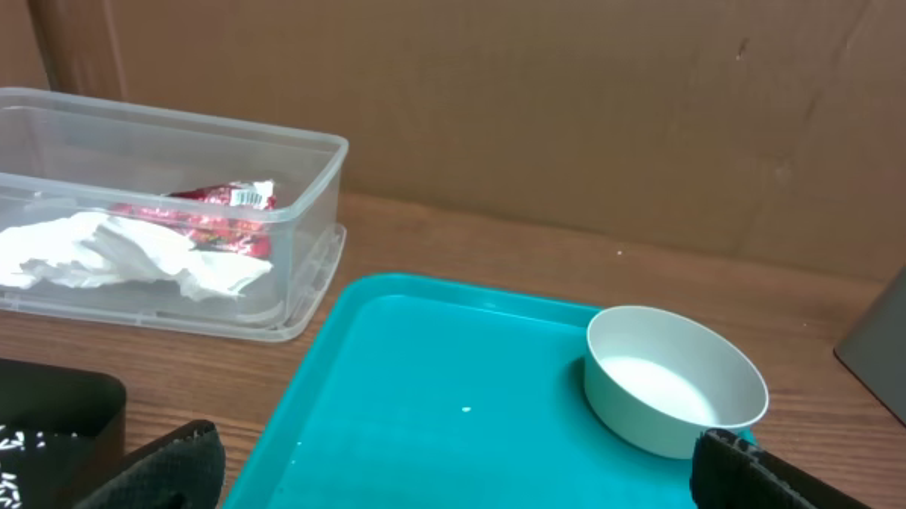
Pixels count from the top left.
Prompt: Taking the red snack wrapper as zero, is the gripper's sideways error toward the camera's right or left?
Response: Right

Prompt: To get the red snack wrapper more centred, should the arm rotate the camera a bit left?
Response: Yes

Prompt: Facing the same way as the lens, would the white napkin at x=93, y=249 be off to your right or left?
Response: Left

